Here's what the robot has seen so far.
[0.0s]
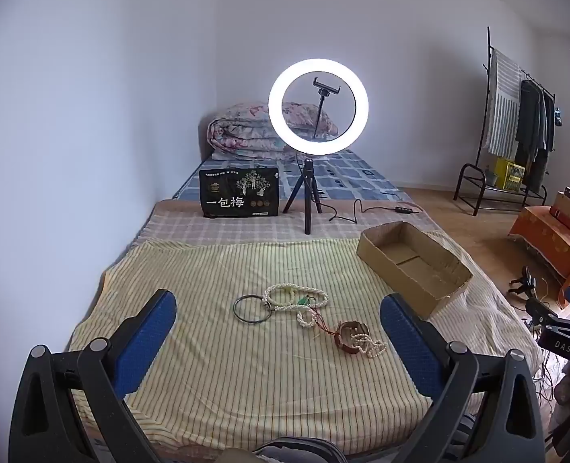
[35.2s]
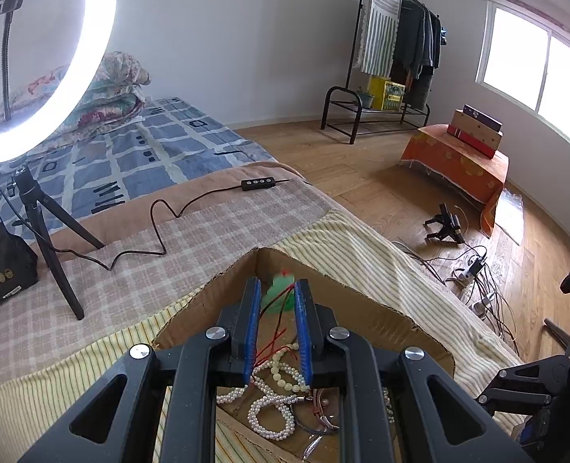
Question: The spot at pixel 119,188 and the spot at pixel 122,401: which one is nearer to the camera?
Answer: The spot at pixel 122,401

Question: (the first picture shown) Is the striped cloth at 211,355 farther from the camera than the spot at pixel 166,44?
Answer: No

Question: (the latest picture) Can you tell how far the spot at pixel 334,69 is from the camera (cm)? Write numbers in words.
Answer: One hundred seventy-eight centimetres

